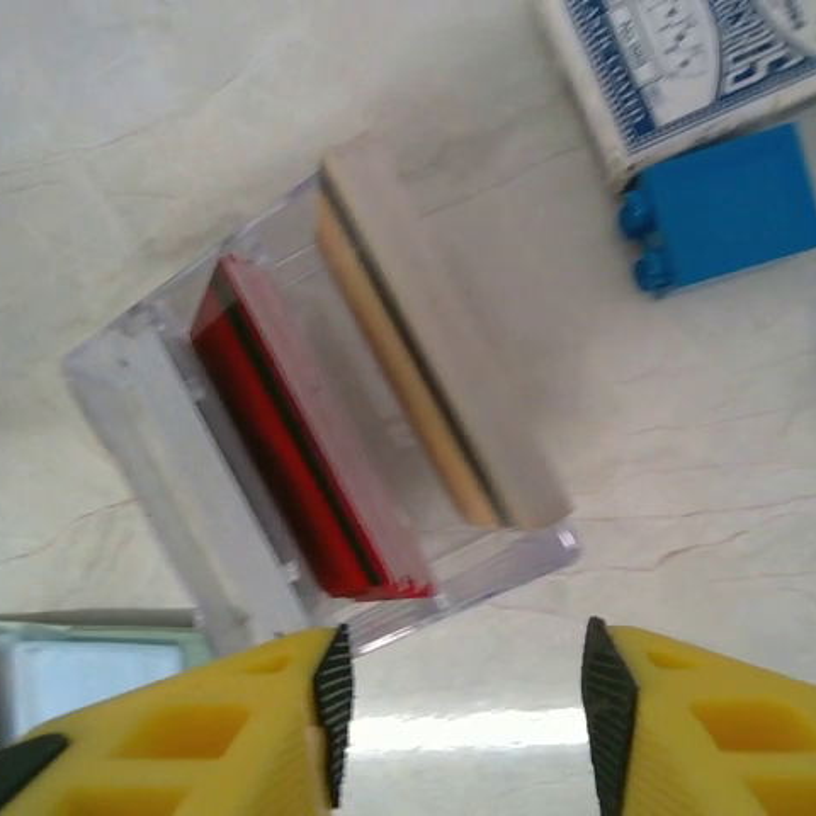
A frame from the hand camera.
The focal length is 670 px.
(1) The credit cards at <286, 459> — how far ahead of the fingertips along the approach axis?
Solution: about 7.3 cm
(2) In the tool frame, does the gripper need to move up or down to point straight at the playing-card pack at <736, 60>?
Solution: up
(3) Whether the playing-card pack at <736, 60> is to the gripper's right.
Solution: yes
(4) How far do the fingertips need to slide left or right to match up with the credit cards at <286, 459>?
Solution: 4.3 cm to the left
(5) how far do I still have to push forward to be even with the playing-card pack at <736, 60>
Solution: about 13.3 cm
